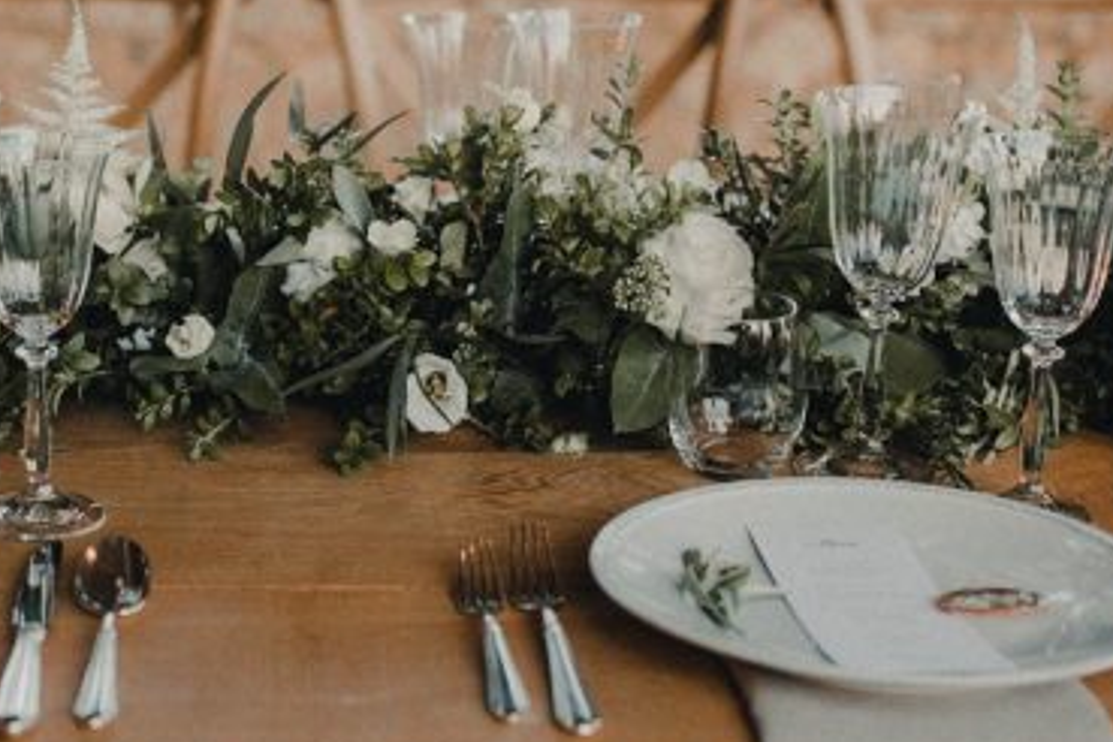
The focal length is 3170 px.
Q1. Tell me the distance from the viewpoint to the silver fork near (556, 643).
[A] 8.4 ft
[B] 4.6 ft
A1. [B] 4.6 ft

